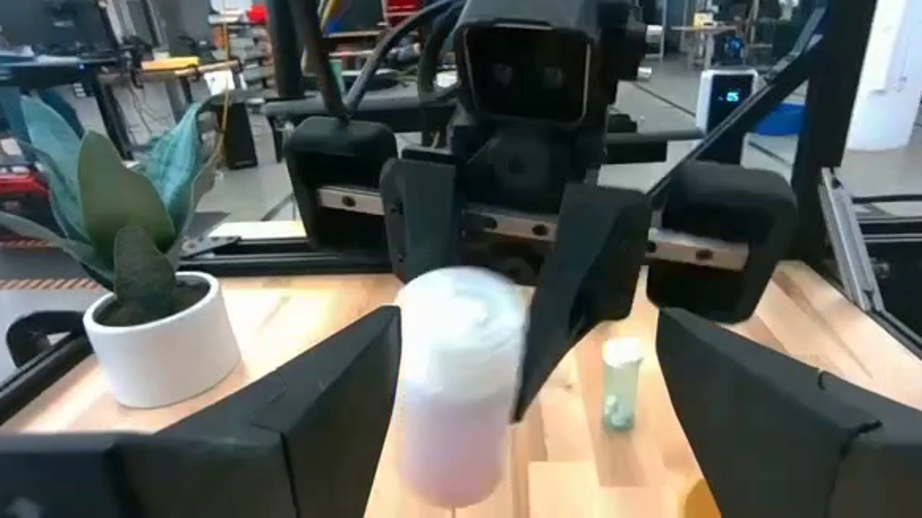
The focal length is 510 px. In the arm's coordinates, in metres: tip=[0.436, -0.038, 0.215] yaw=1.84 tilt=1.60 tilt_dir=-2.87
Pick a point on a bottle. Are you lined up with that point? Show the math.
Bottle: at (456, 376)
Spot straight below the gripper: below the picture
Gap right in the picture ≈ -0.017 m
Gap up in the picture ≈ -0.001 m
Picture right, in the arm's axes = (cos(yaw), sin(yaw)) = (cos(1.84), sin(1.84)) = (-0.266, 0.964)
Picture up, in the arm's axes = (-sin(yaw), cos(yaw)) = (-0.964, -0.266)
Move = gap right * picture right + gap up * picture up = -0.017 * (-0.266, 0.964) + (-0.001) * (-0.964, -0.266) = (0.005, -0.016) m
Target = tip + move = (0.436, -0.038) + (0.005, -0.016) = (0.441, -0.054) m
Length of the move = sqrt(0.005^2 + (-0.016)^2) = 0.017 m
Lined up (within 0.02 m)? 0.017 < 0.02, so yes
